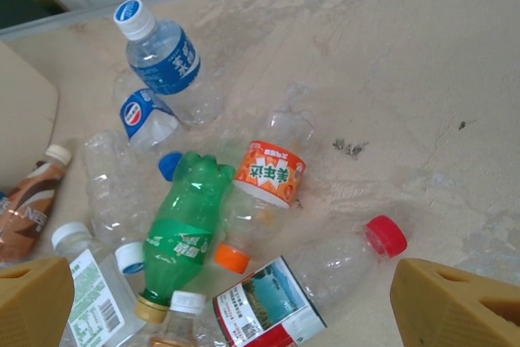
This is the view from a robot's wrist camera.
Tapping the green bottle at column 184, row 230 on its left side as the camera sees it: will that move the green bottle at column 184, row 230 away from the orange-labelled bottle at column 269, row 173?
No
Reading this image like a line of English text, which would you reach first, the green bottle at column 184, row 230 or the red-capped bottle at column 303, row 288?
The green bottle
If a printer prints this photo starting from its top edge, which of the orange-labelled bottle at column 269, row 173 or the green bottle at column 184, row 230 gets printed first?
The orange-labelled bottle
